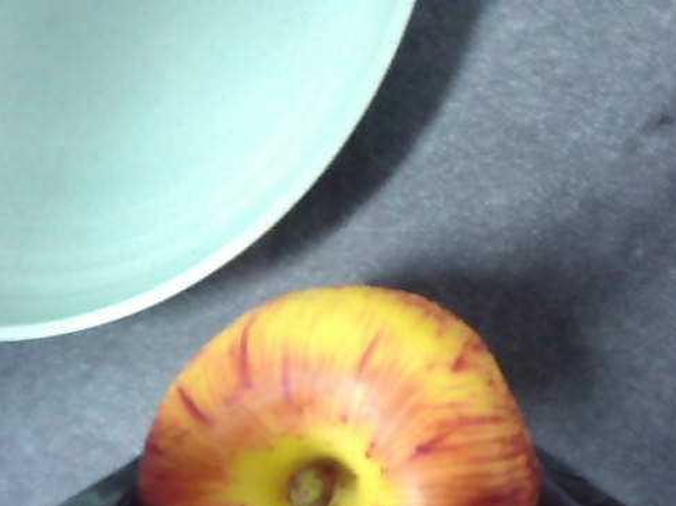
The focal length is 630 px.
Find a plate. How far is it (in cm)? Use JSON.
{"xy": [89, 153], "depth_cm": 16.6}
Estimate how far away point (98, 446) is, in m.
0.169
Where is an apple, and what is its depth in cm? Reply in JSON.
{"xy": [338, 461], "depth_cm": 9.5}
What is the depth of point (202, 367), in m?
0.103
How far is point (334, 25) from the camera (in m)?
0.151
